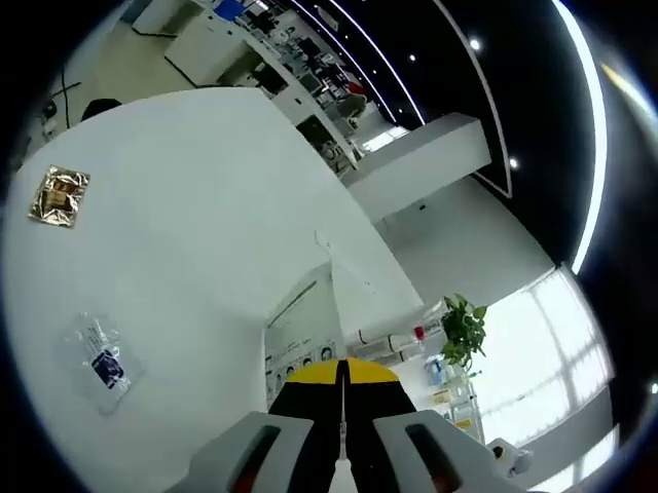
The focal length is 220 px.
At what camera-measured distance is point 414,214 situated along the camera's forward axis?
11.245 feet

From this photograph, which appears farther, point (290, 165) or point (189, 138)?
point (290, 165)

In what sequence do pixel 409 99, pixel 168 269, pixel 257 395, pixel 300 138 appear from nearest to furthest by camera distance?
1. pixel 168 269
2. pixel 257 395
3. pixel 300 138
4. pixel 409 99

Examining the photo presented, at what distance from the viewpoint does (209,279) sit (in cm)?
19.5

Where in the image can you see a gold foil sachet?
(60,195)

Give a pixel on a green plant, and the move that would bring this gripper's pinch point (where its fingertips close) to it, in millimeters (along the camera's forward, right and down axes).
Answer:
(463, 328), offset (752, 597, 273)

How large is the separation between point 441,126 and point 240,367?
315.8cm

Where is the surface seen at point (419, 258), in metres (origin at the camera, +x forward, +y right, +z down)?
(2.975, 1.173, -0.027)

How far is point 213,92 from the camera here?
331 mm

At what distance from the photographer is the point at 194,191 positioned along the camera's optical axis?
8.61 inches

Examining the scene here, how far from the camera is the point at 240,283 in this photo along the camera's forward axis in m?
0.232

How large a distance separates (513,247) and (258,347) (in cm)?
312.4

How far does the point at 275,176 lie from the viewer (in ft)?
1.409

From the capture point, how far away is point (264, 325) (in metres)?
0.235

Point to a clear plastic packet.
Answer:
(101, 362)

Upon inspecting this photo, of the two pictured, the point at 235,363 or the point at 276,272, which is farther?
the point at 276,272

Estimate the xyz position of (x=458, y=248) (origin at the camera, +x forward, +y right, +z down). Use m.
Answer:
(2.694, 1.662, -0.169)

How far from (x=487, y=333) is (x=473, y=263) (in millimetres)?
943

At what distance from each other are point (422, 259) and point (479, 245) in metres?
0.869

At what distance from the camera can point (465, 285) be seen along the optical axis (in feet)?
7.834

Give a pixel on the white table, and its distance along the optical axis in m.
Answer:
(206, 204), 0.229 m
